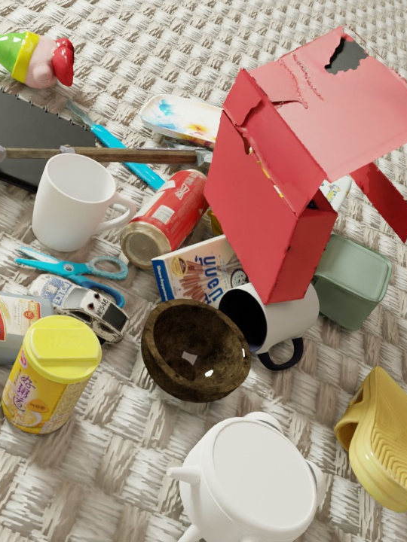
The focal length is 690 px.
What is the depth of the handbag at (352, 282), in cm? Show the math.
Opposite edges: (366, 247), (331, 320)
Real size ≈ 11.2 cm
Apparent size = √((366 - 331)² + (320 - 247)²) = 81 px
Distance = focal length × real size / apparent size = 690 × 11.2 / 81 = 95.4 cm
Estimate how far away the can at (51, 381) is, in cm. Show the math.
Opposite edges: (78, 319), (18, 428)
Real size ≈ 11.2 cm
Apparent size = √((78 - 18)² + (428 - 319)²) = 124 px
Distance = focal length × real size / apparent size = 690 × 11.2 / 124 = 62.3 cm
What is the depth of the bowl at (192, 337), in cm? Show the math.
Opposite edges: (140, 351), (250, 351)
Real size ≈ 11.7 cm
Apparent size = 250 - 140 = 110 px
Distance = focal length × real size / apparent size = 690 × 11.7 / 110 = 73.4 cm
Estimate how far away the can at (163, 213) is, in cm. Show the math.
Opposite edges: (204, 174), (130, 263)
Real size ≈ 14.7 cm
Apparent size = √((204 - 130)² + (263 - 174)²) = 116 px
Distance = focal length × real size / apparent size = 690 × 14.7 / 116 = 87.4 cm
